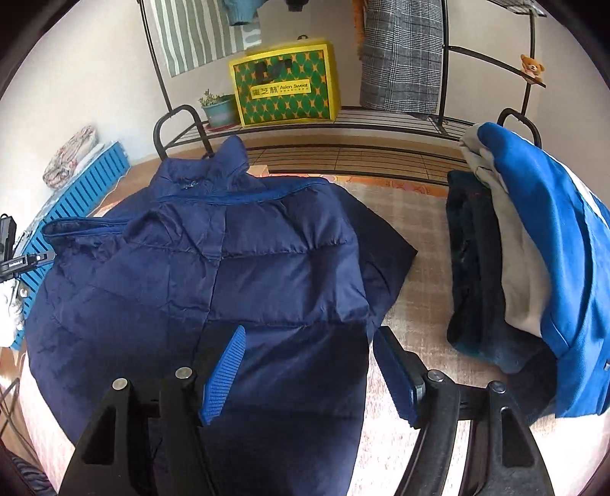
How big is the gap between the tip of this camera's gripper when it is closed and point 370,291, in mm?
68

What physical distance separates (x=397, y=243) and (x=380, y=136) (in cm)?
104.9

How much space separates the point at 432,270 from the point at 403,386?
16.3 centimetres

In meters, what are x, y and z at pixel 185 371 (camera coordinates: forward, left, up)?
(0.071, 0.044, -0.039)

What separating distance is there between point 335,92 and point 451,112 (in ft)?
2.062

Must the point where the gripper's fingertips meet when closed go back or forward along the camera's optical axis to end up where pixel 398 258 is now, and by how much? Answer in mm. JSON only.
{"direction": "forward", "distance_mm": 63}

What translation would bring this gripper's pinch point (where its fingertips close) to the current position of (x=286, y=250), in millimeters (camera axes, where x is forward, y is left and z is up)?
(76, 18, 49)

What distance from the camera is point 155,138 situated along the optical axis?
73.8 centimetres

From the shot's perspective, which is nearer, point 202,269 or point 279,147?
point 202,269

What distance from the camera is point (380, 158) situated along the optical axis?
2.868 feet

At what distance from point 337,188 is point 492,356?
0.226m

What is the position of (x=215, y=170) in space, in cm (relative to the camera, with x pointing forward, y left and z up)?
(31.8, 13.7, 14.4)

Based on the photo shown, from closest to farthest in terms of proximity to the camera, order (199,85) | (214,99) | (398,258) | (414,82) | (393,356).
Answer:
(393,356), (398,258), (414,82), (214,99), (199,85)

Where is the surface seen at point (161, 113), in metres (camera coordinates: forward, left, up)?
(1.119, 0.983, 1.027)

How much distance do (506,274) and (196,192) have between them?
359 millimetres

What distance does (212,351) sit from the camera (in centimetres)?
8.6

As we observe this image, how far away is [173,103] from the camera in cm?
105.2

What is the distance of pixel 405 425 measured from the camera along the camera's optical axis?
0.130 metres

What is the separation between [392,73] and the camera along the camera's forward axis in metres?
0.396

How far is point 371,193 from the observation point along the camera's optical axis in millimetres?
279

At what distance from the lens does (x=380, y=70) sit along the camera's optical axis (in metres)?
0.398

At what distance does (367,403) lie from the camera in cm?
14.5

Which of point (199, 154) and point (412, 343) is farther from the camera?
point (199, 154)

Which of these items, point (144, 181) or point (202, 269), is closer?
point (202, 269)

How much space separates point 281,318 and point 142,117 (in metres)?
1.886

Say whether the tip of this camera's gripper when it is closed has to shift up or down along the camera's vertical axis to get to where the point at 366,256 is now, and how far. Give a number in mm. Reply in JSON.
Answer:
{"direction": "up", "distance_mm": 44}

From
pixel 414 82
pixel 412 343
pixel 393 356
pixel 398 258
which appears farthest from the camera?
pixel 414 82
